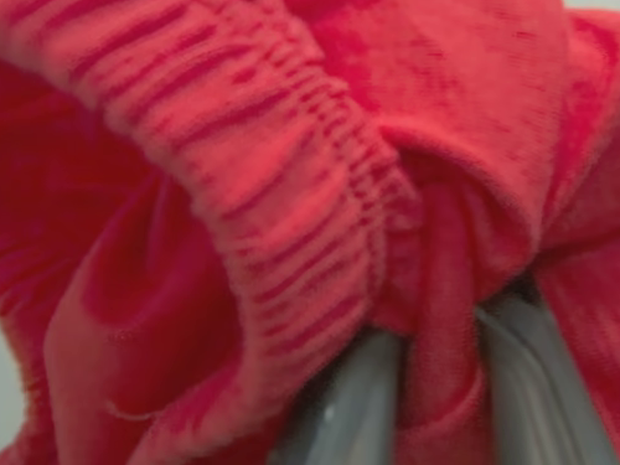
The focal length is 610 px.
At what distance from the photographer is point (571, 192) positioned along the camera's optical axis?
0.245 feet

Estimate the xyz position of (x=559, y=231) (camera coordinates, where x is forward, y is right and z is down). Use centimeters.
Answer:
(8.2, 3.5, 0.0)

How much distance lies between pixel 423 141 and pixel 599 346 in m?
0.04

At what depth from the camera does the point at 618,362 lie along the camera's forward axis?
82 mm

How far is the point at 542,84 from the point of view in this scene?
0.07 metres

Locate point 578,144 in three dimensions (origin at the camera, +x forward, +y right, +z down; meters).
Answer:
(0.074, 0.035, -0.011)

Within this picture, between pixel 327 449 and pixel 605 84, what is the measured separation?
0.189 ft

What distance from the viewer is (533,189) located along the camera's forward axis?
70 millimetres

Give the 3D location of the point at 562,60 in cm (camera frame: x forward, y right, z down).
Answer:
(7.4, 3.3, -2.3)

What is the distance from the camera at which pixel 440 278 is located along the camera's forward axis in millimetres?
75

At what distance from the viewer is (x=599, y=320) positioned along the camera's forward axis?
8.4 cm

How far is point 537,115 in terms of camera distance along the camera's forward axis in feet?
0.23

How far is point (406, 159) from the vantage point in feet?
0.24

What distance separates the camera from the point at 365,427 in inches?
2.72
